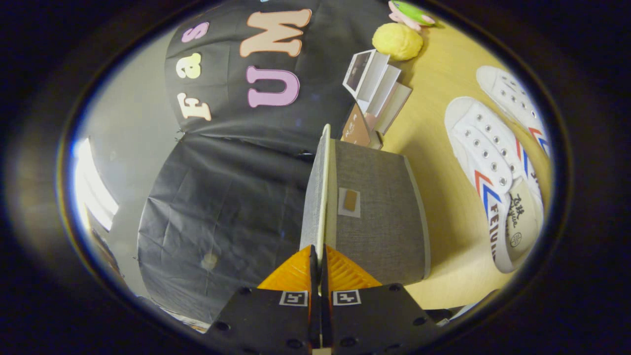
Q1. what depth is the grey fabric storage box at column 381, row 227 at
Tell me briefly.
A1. Estimated at 0.187 metres.

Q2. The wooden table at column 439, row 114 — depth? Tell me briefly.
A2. Depth: 0.204 metres.

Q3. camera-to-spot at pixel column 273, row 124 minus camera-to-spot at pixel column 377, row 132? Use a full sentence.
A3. The spot at pixel column 273, row 124 sits 0.524 metres further back.

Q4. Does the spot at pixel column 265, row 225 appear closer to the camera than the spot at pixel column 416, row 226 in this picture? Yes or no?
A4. No

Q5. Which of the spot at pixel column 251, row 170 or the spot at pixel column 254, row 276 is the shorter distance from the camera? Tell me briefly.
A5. The spot at pixel column 254, row 276 is in front.

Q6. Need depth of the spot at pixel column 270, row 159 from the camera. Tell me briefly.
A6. Its depth is about 1.006 metres.

